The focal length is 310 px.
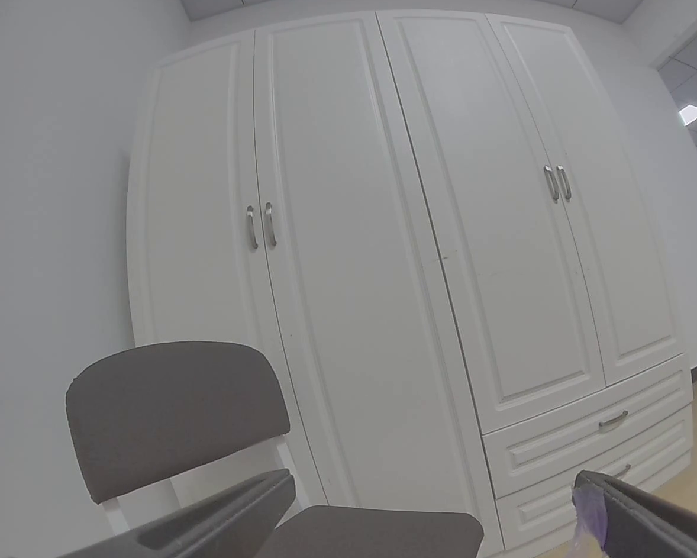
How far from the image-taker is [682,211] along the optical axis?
1235 mm

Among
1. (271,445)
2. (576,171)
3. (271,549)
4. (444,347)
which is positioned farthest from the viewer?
(576,171)

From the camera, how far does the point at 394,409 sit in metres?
0.65

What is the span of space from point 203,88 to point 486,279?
99.6cm

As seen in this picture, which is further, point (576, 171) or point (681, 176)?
point (681, 176)

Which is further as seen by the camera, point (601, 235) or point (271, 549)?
point (601, 235)

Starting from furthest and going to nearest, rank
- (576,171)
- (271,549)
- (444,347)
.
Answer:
1. (576,171)
2. (444,347)
3. (271,549)

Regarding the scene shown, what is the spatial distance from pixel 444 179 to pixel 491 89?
38.2cm

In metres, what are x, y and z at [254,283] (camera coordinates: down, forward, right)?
(0.008, 0.733, -0.220)

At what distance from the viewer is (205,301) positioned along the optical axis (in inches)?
28.95

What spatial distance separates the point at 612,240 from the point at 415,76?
2.491 ft

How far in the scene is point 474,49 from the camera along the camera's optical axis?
84.4 centimetres

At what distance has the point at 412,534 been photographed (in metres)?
0.34

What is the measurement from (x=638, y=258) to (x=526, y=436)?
0.66 metres

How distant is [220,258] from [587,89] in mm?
1284

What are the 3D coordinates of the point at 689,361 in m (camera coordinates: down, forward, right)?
(0.231, 0.573, 1.085)

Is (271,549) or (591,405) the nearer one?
(271,549)

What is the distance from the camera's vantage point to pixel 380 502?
2.003 feet

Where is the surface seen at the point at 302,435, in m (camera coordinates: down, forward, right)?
(0.351, 0.658, -0.120)

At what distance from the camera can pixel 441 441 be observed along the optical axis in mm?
627

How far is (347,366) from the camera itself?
68.0 cm

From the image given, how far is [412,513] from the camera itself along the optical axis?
0.40 metres

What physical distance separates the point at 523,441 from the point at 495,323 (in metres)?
0.31
